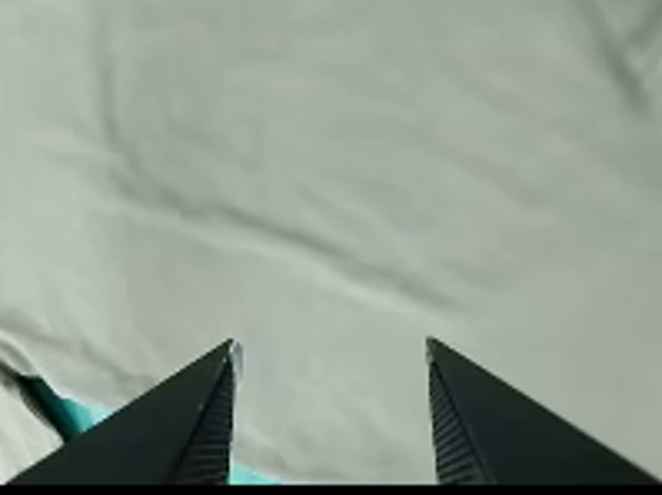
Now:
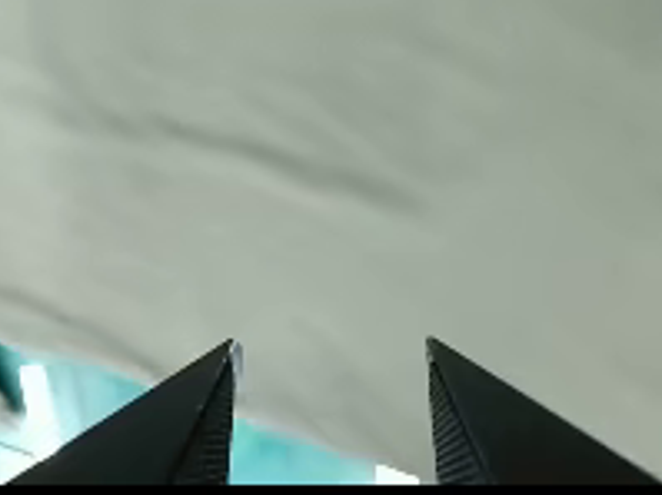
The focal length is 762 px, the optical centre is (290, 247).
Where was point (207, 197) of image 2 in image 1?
[277, 290]
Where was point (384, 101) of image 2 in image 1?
[451, 231]
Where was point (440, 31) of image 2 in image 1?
[508, 180]
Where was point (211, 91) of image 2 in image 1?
[292, 200]
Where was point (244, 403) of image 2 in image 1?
[289, 476]
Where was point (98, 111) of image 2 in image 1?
[184, 201]
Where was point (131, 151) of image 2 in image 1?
[211, 240]
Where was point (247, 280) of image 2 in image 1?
[306, 368]
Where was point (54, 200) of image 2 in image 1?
[133, 273]
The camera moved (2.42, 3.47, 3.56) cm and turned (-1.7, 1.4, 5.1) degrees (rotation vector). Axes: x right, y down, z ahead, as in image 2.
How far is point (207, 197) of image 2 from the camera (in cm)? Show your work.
Match in image 1: (277, 290)
Lens distortion: small
Without the rotation = (277, 290) rotated by (1.7, -1.4, -5.1) degrees = (261, 269)
Shift in y = 269 - 197 = 72 px
Pixels from centre = 269 - 247 = 22 px
Depth = (focal length · move down - pixels from centre · move ahead) / shift = (762 · 3.47 - 22 · 3.56) / 72 = (2644.14 - 78.32) / 72 = 2565.82 / 72 = 35.6 cm
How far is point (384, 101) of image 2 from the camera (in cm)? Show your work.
Match in image 1: (451, 231)
Lens distortion: small
Without the rotation = (451, 231) rotated by (1.7, -1.4, -5.1) degrees = (429, 195)
Shift in y = 195 - 101 = 94 px
Pixels from centre = 195 - 247 = -52 px
Depth = (focal length · move down - pixels from centre · move ahead) / shift = (762 · 3.47 - (-52) · 3.56) / 94 = (2644.14 - (-185.12)) / 94 = 2829.26 / 94 = 30.1 cm
